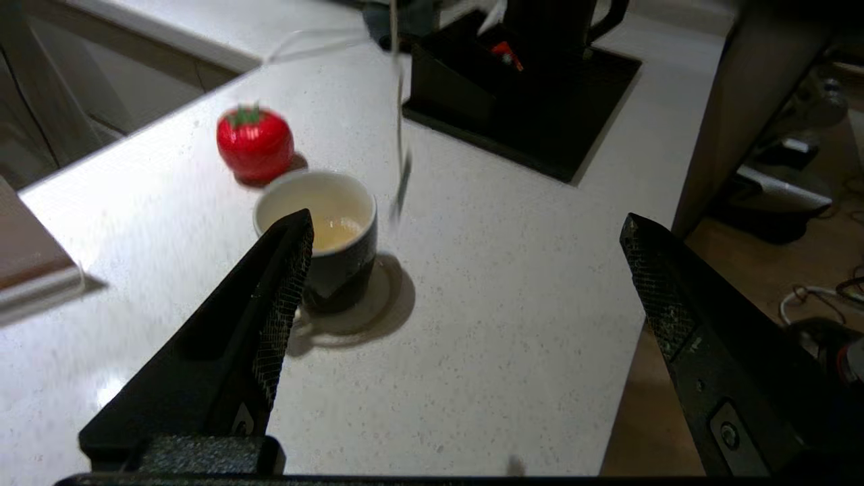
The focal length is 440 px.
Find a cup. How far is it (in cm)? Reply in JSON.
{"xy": [341, 259], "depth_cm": 32.1}
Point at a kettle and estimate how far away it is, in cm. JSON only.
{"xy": [549, 31], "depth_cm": 62.3}
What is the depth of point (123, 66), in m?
0.914
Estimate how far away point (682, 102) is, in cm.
64.6
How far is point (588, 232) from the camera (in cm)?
46.8
